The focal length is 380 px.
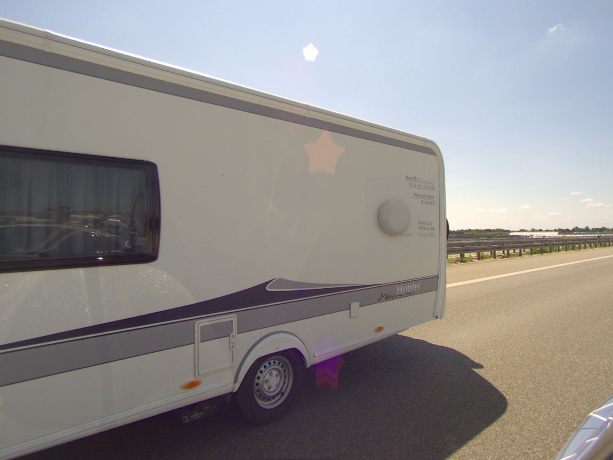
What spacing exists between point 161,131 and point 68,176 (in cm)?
59

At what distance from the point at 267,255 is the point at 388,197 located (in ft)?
5.40

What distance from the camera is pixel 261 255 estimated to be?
289 cm

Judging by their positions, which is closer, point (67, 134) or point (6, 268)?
point (6, 268)

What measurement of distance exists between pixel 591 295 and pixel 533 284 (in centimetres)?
174

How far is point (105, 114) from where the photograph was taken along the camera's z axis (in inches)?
84.7

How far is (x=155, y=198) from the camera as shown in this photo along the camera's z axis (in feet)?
7.97

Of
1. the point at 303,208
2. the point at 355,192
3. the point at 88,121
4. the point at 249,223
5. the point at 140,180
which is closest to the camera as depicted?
the point at 88,121

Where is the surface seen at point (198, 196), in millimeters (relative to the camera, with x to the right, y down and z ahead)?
(-752, -226, 2630)

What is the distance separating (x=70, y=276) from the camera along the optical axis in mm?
2028

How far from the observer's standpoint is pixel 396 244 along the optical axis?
4052mm

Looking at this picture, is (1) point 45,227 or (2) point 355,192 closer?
(1) point 45,227

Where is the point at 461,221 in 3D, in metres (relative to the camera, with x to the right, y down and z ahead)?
(2.12, -0.11, 5.26)

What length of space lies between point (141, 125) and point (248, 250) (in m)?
1.08

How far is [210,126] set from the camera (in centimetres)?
260

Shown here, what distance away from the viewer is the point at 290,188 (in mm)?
3086

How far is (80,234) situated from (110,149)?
49cm

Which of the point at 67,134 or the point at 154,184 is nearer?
the point at 67,134

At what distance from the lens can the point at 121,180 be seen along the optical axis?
229cm

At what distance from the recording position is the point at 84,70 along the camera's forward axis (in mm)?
1991

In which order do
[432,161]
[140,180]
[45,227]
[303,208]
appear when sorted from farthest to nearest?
[432,161] > [303,208] > [140,180] > [45,227]

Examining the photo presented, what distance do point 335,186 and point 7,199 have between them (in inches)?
93.9

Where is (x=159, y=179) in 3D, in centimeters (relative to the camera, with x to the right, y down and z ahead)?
(-96, -32, 247)
